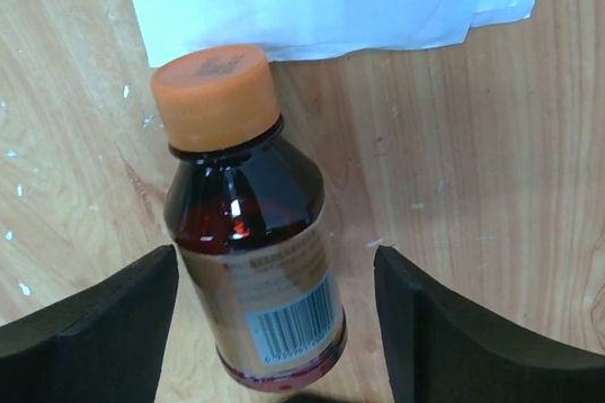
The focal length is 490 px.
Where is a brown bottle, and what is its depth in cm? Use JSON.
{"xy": [247, 191], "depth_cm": 11.7}
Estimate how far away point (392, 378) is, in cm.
12.2
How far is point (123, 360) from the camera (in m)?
0.10
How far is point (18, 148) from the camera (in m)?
0.15
